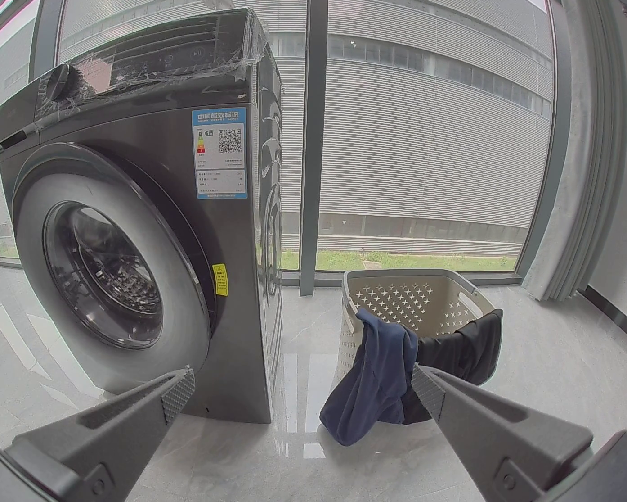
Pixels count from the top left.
Q1. Are the camera and the spot at pixel column 231, row 443 separated by more than 32 centimetres? Yes or no?
A1. Yes.

Q2. Are the camera and the spot at pixel column 347, row 152 separated by more than 50 centimetres? Yes or no?
A2. Yes.

Q3. Are the camera and the spot at pixel column 460, row 360 separated by more than 30 centimetres? Yes or no?
A3. Yes.

Q4. Are the camera and the spot at pixel column 359, row 366 separated by more than 20 centimetres? Yes or no?
A4. Yes.

Q5. Are the camera and the spot at pixel column 409, row 133 separated by more than 60 centimetres? Yes or no?
A5. Yes.

Q6. Are the camera and the spot at pixel column 181, row 313 separated by more than 40 centimetres? Yes or no?
A6. No.

Q7. camera to the spot at pixel column 142, row 108 distance pls
Give it in centimeters.
A7. 21.7

